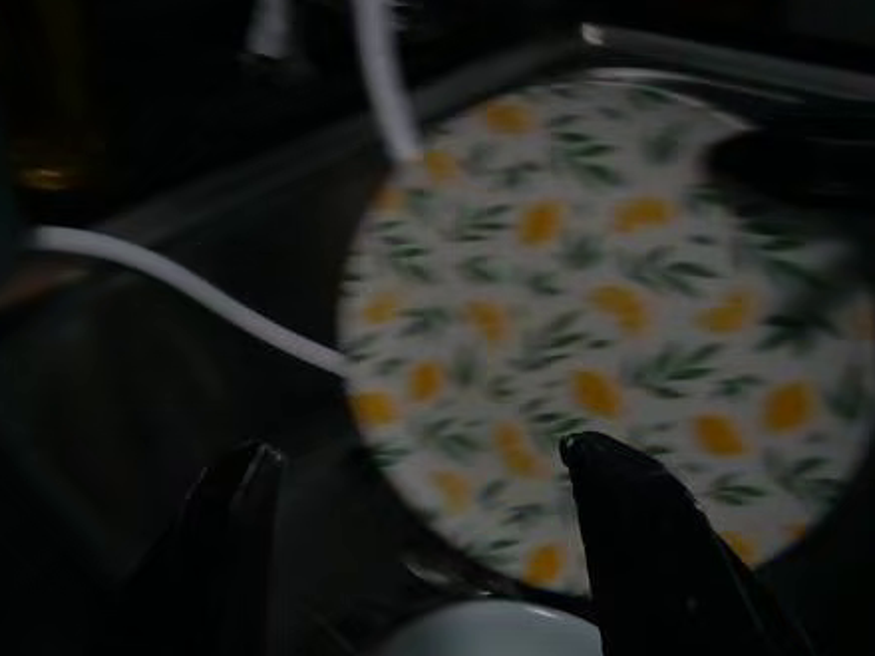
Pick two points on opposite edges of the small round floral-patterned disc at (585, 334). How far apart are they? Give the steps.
Real size ≈ 17.8 cm
Edge pixels: (349, 373), (865, 288)
Apparent size = √((865 - 349)² + (373 - 288)²) = 523 px
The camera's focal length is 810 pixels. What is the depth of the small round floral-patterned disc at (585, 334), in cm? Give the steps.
Distance = focal length · real size / apparent size = 810 · 17.8 / 523 = 27.6 cm
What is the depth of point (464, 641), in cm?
36.4
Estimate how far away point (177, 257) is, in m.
0.402
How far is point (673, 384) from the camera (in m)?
0.278
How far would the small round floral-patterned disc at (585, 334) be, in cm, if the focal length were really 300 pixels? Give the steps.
Distance = focal length · real size / apparent size = 300 · 17.8 / 523 = 10.2 cm
